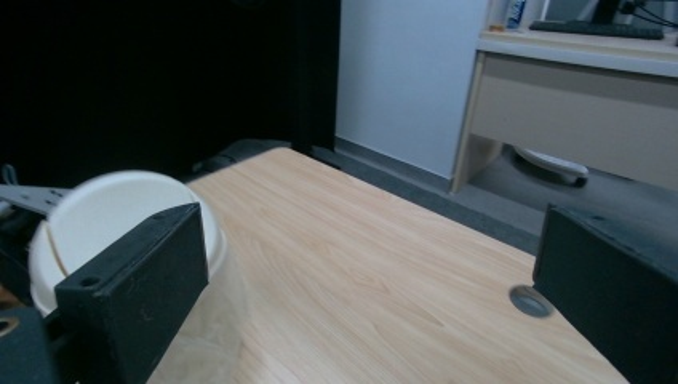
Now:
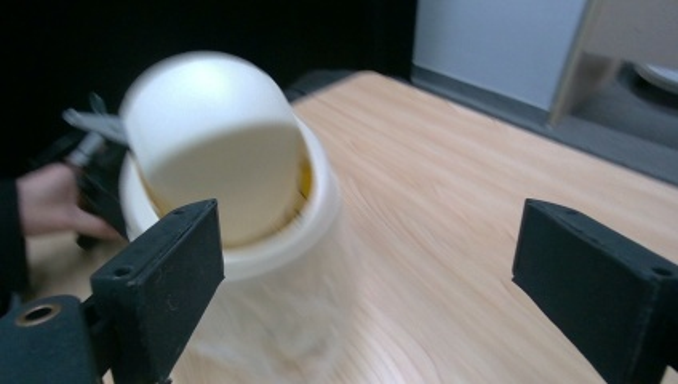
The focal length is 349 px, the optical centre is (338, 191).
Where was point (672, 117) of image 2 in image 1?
[542, 187]
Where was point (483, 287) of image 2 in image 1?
[358, 329]
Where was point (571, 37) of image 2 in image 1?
[460, 121]
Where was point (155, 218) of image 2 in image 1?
[59, 273]
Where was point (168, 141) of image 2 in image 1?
[78, 211]
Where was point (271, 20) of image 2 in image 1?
[201, 92]
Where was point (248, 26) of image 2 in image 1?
[178, 96]
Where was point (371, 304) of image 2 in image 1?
[263, 351]
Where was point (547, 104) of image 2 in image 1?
[448, 174]
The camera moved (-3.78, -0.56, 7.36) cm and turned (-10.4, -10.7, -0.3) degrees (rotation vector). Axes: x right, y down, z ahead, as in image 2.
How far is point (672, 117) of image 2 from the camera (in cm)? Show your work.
Same point in image 1: (542, 187)
Lens distortion: small
Without the rotation = (542, 187) rotated by (10.4, 10.7, 0.3) degrees = (647, 119)
Shift in x = 647 - 672 = -25 px
Pixels from centre = 647 - 338 = 309 px
Depth = (focal length * move right - pixels from centre * move ahead) / shift = (349 * (-3.78) - 309 * 7.36) / (-25) = (-1319.22 - 2274.24) / (-25) = -3593.46 / (-25) = 143.7 cm
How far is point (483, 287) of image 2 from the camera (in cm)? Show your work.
Same point in image 1: (358, 329)
Lens distortion: small
Without the rotation = (358, 329) rotated by (10.4, 10.7, 0.3) degrees = (422, 263)
Shift in x = 422 - 483 = -61 px
Pixels from centre = 422 - 338 = 84 px
Depth = (focal length * move right - pixels from centre * move ahead) / shift = (349 * (-3.78) - 84 * 7.36) / (-61) = (-1319.22 - 618.24) / (-61) = -1937.46 / (-61) = 31.8 cm
